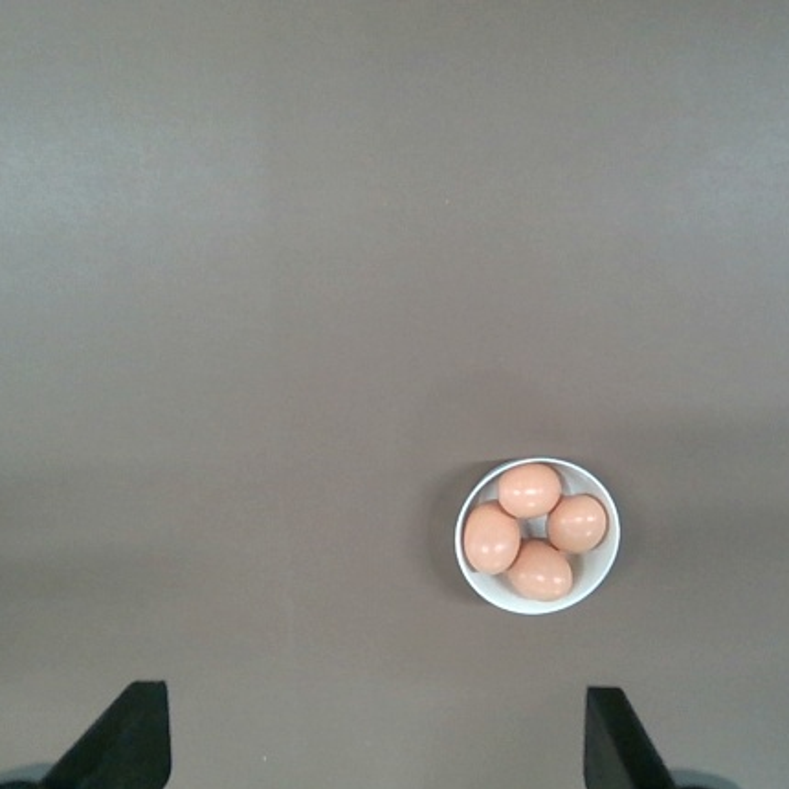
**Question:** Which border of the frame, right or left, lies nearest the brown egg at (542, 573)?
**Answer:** Right.

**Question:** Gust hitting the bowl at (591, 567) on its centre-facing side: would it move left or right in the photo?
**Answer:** Right.

